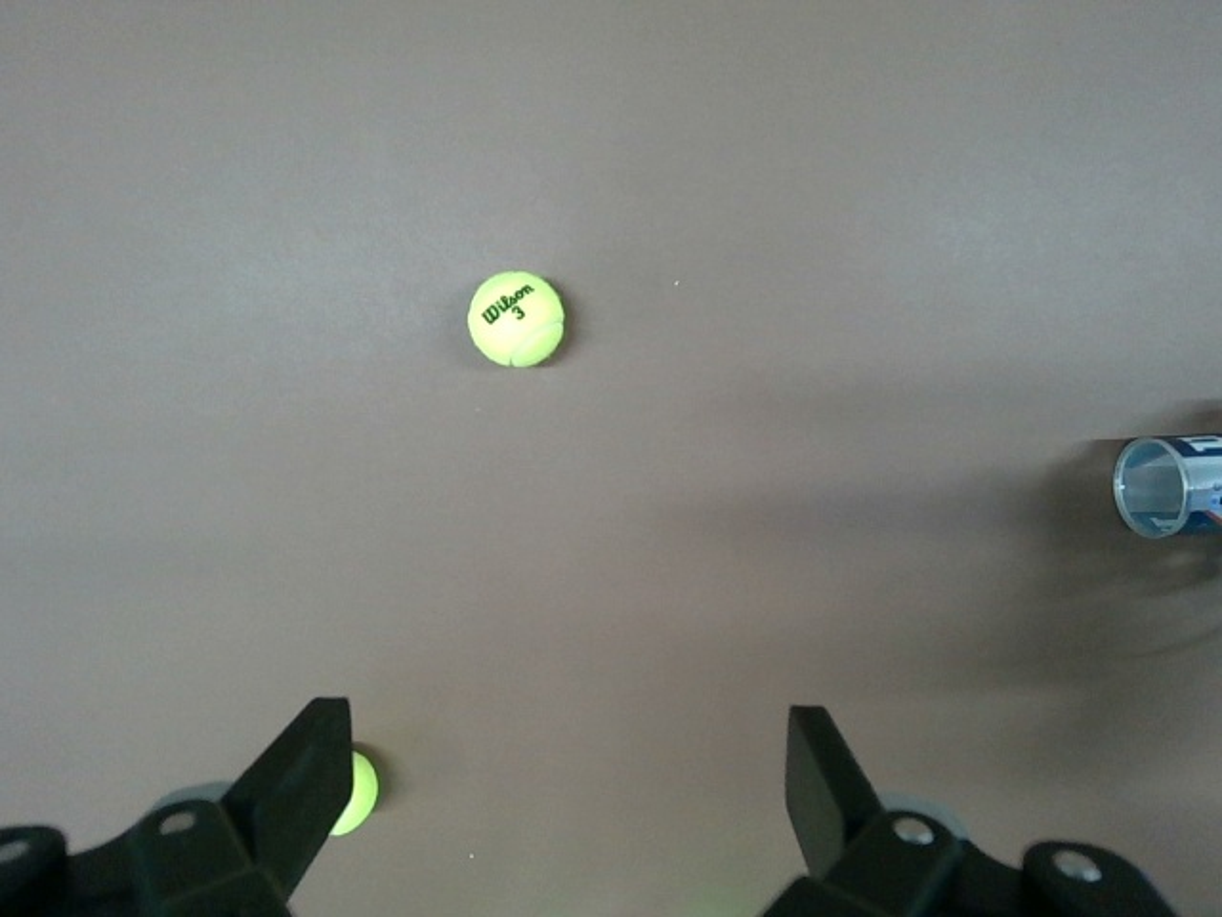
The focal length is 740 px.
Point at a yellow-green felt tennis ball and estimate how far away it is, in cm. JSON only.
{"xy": [516, 319], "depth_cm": 51.1}
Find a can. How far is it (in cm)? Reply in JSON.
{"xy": [1169, 476], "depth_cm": 54.7}
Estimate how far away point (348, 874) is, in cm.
66.7
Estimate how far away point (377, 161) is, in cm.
55.2
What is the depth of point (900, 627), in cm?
61.6
